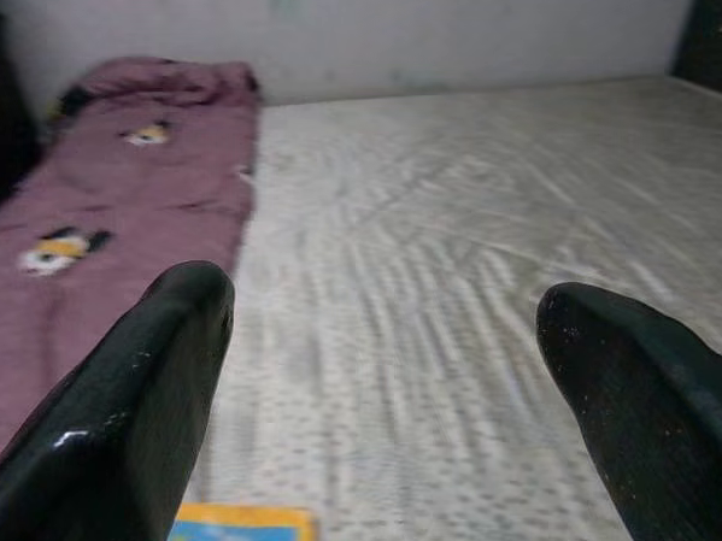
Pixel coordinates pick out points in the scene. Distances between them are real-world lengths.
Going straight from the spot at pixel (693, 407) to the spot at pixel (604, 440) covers 2.2 cm.
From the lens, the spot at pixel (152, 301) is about 8.0 cm away.
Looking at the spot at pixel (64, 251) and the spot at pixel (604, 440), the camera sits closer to the spot at pixel (604, 440).
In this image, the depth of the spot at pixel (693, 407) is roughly 6.1 cm.
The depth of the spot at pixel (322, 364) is 55.7 cm.
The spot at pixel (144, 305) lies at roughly 7.9 cm from the camera.
